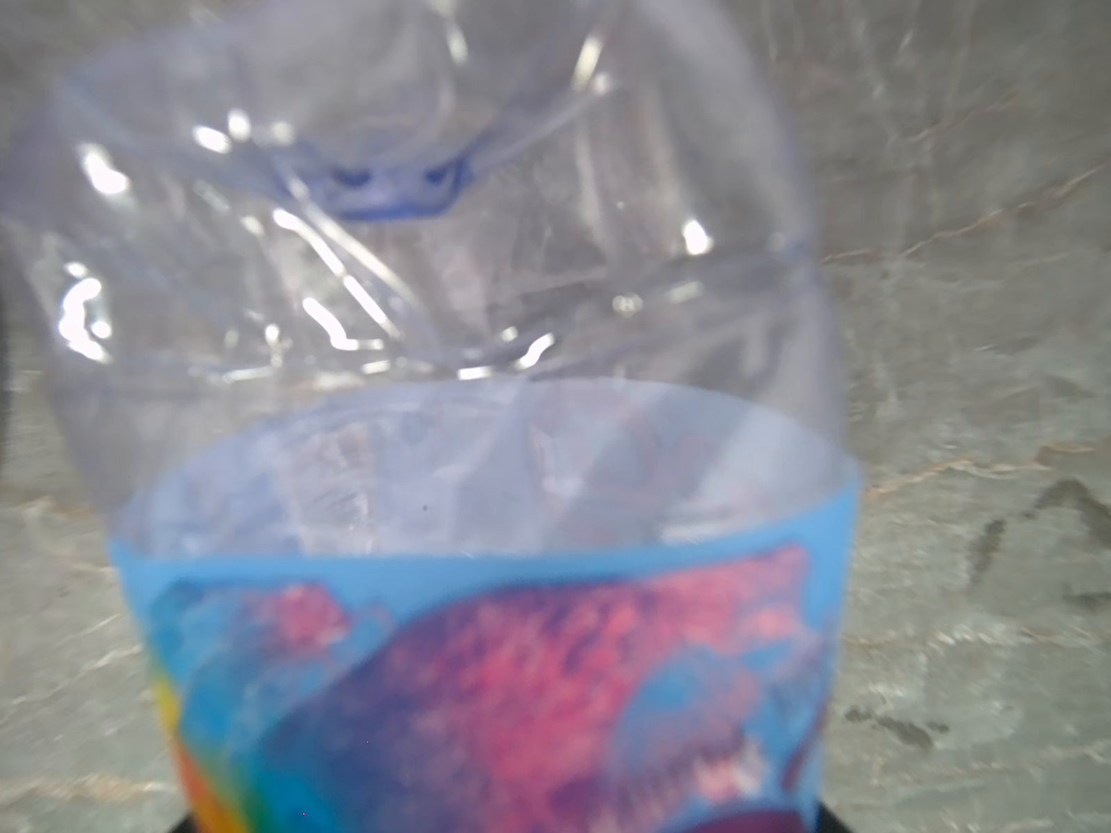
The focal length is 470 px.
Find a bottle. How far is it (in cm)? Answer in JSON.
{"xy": [415, 249], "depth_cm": 12.0}
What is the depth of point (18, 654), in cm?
16.7
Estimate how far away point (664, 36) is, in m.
0.109
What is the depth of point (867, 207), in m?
0.113
